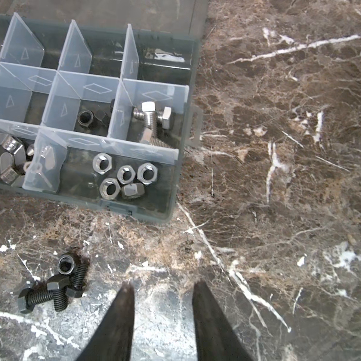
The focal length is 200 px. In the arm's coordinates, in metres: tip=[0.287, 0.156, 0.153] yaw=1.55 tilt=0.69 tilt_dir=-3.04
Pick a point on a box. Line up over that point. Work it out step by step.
Box: at (144, 215)
Going straight down, the gripper lands at: (174, 253)
Error right in the image ≈ -0.027 m
Error up in the image ≈ 0.037 m
Image right, in the arm's axes = (cos(yaw), sin(yaw)) = (cos(1.55), sin(1.55)) = (0.021, 1.000)
Image up, in the arm's axes = (-sin(yaw), cos(yaw)) = (-1.000, 0.021)
Move = error right × image right + error up × image up = -0.027 × (0.021, 1.000) + 0.037 × (-1.000, 0.021) = (-0.038, -0.026) m
New position = tip + move = (0.287, 0.156) + (-0.038, -0.026) = (0.249, 0.130) m
Distance to move = √((-0.038)² + (-0.026)²) = 0.046 m
Lined up before moving (within 0.02 m)? 0.046 ≥ 0.02, so no
